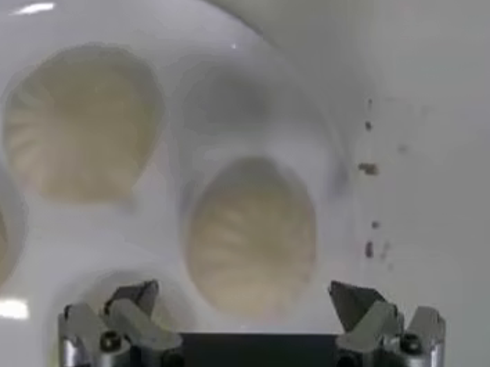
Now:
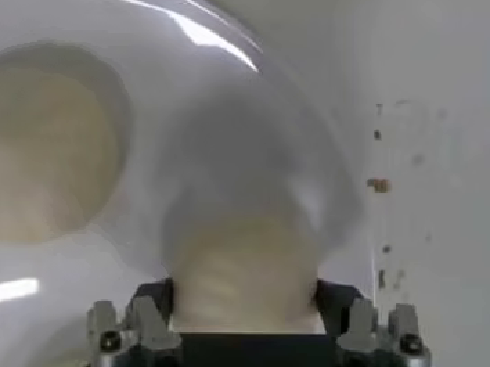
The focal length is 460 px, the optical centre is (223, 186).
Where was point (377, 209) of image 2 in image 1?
[367, 189]
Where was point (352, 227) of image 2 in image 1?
[344, 202]
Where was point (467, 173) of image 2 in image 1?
[447, 161]
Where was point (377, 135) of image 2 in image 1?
[368, 125]
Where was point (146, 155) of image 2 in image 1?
[173, 138]
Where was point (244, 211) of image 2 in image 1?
[253, 186]
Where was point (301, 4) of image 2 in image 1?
[304, 14]
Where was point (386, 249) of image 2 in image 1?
[375, 225]
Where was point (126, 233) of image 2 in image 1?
[156, 201]
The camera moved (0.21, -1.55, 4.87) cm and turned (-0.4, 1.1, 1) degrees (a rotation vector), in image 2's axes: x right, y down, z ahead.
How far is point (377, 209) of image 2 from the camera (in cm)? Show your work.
Same point in image 1: (367, 189)
Lens distortion: small
Without the rotation = (367, 189) rotated by (0.4, -1.1, -1) degrees = (357, 183)
Parallax in y = 183 - 209 = -26 px
Pixels from centre = 183 - 186 = -3 px
Depth = (focal length * move down - pixels from centre * move ahead) / parallax = (460 * (-1.55) - (-3) * 4.87) / (-26) = (-713 - (-14.61)) / (-26) = -698.39 / (-26) = 26.9 cm
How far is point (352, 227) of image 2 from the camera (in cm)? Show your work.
Same point in image 1: (344, 202)
Lens distortion: small
Without the rotation = (344, 202) rotated by (0.4, -1.1, -1) degrees = (335, 197)
Parallax in y = 197 - 227 = -30 px
Pixels from centre = 197 - 186 = 11 px
Depth = (focal length * move down - pixels from centre * move ahead) / parallax = (460 * (-1.55) - 11 * 4.87) / (-30) = (-713 - 53.57) / (-30) = -766.57 / (-30) = 25.6 cm
